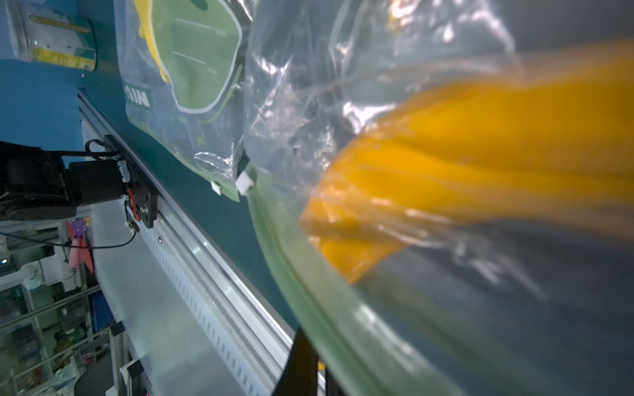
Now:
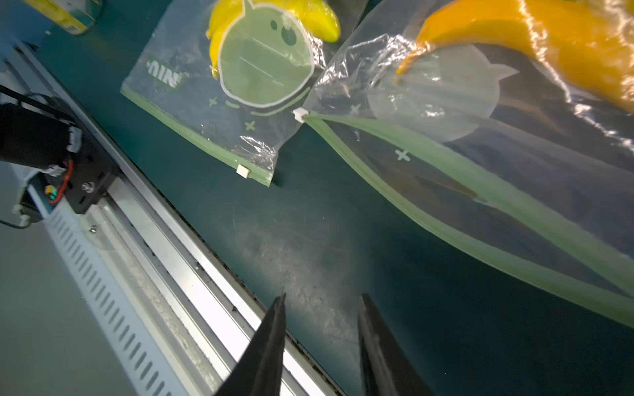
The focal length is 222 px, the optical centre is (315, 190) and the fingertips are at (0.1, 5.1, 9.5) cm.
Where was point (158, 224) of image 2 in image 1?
[191, 233]
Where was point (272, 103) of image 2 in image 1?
[214, 101]
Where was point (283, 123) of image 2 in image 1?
[227, 120]
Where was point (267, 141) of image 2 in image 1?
[219, 152]
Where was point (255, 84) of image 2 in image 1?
[194, 82]
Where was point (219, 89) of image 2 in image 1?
[172, 99]
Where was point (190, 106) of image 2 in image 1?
[162, 125]
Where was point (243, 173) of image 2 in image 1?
[216, 189]
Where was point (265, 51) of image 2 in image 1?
[191, 32]
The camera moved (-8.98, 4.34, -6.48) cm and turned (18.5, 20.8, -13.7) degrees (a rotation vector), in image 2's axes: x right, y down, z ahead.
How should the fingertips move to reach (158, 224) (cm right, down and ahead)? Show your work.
Same point in image 1: (191, 233)
Lens distortion: small
With the camera's turn undone = (191, 233) rotated by (-18.5, -20.8, 13.7) degrees = (-3, 288)
Parallax in x = -3 - 158 = -161 px
Pixels from centre = -3 - 315 = -318 px
Depth = (focal length * move right - pixels from centre * move ahead) / parallax = (222 * (-8.98) - (-318) * (-6.48)) / (-161) = (-1993.56 - 2060.64) / (-161) = -4054.2 / (-161) = 25.2 cm
Right of the camera ~ -17.9 cm
Down from the camera ~ 3.7 cm
From the fingertips = (right, down, depth) - fingertips = (-17.9, 3.7, 25.2) - (0.1, 5.1, 9.5) = (-18.0, -1.4, 15.7) cm
Would the fingertips close on that exact spot? no
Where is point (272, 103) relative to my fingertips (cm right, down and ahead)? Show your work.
Same point in image 1: (214, 101)
Lens distortion: small
With the camera's turn undone = (214, 101) rotated by (-18.5, -20.8, 13.7) degrees = (132, 131)
Parallax in x = 132 - 272 = -140 px
Pixels from centre = 132 - 315 = -183 px
Depth = (focal length * move right - pixels from centre * move ahead) / parallax = (222 * (-8.98) - (-183) * (-6.48)) / (-140) = (-1993.56 - 1185.84) / (-140) = -3179.4 / (-140) = 22.7 cm
Right of the camera ~ -4.3 cm
Down from the camera ~ -8.3 cm
From the fingertips = (right, down, depth) - fingertips = (-4.3, -8.3, 22.7) - (0.1, 5.1, 9.5) = (-4.4, -13.4, 13.2) cm
Would the fingertips close on that exact spot? no
